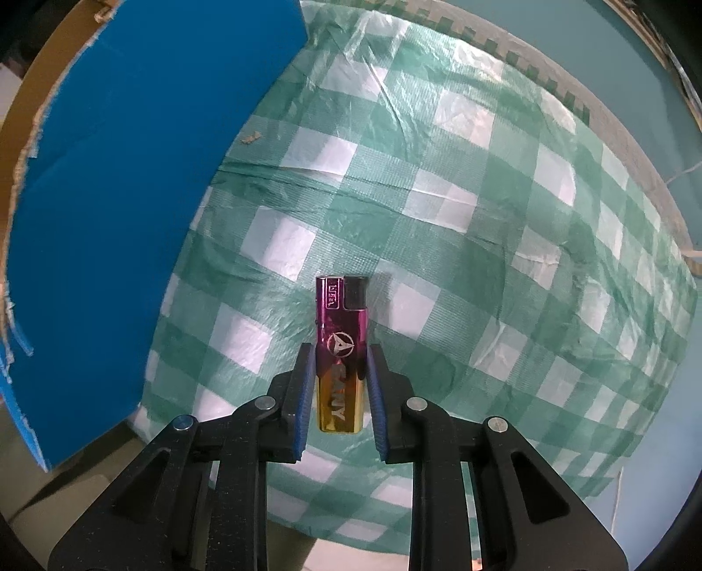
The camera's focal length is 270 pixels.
Is it more than 20 cm from the camera to the purple-and-gold lighter at (341, 352)? Return a boolean.
Answer: False
For the point at (220, 169) and the point at (129, 251), which is farther from the camera?
Answer: The point at (220, 169)
Depth estimate for the point at (471, 336), please.
Answer: 13.3 cm
Could you figure out which of the point at (422, 383) and the point at (365, 354) is farther away?
Answer: The point at (422, 383)
Let me know the depth of the point at (309, 154).
Answer: 13.3 cm
distance from the purple-and-gold lighter at (341, 352) to the point at (129, 251)?
Answer: 11.2 cm
What's the distance from my viewpoint to the point at (536, 424)?
Answer: 13.2 cm
